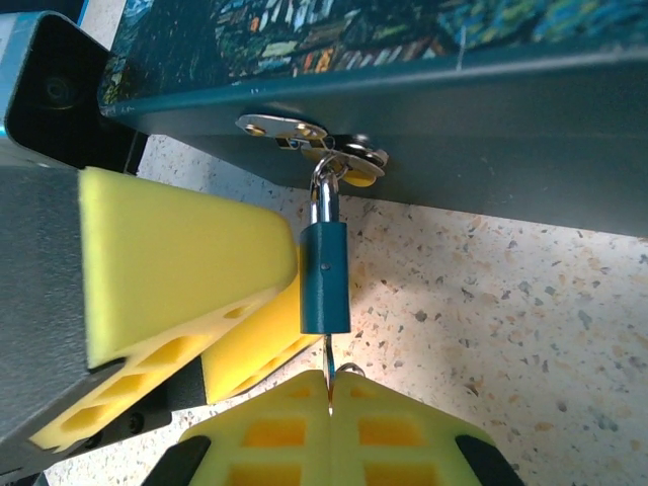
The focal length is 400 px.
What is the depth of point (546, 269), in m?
0.101
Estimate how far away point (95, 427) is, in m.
0.082
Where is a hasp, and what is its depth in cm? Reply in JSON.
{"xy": [312, 137], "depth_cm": 8.1}
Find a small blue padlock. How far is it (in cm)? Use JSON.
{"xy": [325, 278], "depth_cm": 8.5}
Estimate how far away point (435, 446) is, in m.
0.061
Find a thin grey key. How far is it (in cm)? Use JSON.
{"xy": [329, 362], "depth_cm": 8.9}
